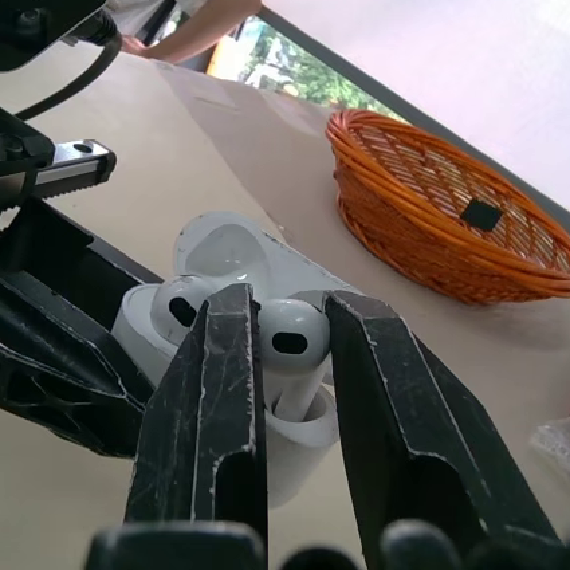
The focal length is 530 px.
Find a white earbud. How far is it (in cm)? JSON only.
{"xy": [179, 301], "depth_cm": 10.5}
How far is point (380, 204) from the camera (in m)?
0.405
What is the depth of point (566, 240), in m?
0.500
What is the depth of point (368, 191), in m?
0.411
